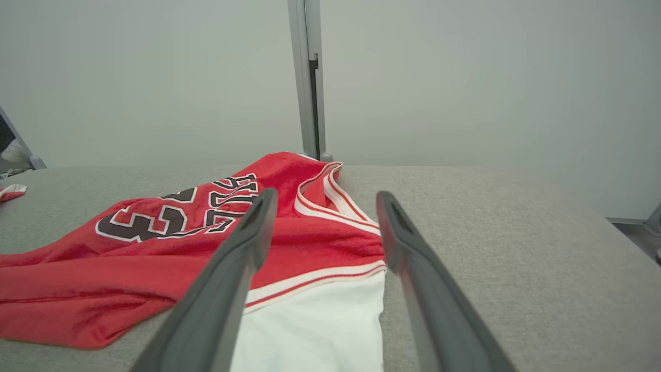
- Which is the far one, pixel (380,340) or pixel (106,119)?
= pixel (106,119)
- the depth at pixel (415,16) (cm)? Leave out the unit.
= 53
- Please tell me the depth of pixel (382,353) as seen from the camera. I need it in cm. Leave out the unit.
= 18
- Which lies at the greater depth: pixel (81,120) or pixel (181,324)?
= pixel (81,120)
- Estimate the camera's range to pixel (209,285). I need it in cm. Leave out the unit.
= 7
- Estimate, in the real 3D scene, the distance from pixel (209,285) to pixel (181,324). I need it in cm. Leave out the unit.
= 1
